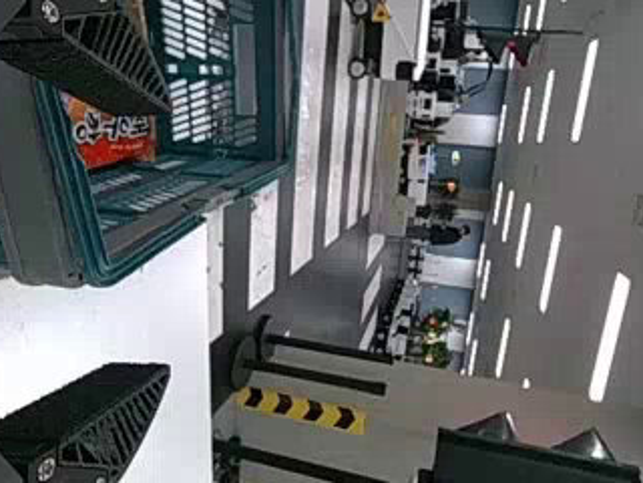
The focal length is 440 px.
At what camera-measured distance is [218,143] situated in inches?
18.98

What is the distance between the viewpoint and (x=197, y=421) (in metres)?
0.672

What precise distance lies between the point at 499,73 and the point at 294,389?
39.112ft

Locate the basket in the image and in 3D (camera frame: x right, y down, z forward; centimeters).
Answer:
[149,242], at (-10.1, 0.0, 25.9)

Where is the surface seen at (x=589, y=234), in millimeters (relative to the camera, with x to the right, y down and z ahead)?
(2932, -79, 4653)

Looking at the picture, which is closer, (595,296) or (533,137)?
(595,296)

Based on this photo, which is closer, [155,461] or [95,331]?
[95,331]

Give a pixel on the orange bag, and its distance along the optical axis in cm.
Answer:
(113, 135), 37.9 cm

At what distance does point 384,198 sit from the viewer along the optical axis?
281.10 inches

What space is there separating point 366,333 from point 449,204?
241.31 inches

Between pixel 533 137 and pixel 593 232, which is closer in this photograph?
pixel 593 232

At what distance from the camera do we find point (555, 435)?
96.87 inches

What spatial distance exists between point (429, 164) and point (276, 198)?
699.8 cm

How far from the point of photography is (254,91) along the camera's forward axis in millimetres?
459

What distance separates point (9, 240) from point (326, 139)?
3729 millimetres

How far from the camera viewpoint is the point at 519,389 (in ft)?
9.520

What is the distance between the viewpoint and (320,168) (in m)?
3.758

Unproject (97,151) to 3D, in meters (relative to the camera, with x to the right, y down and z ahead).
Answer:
(-0.188, -0.076, 0.370)

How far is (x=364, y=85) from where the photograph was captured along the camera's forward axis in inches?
199.43
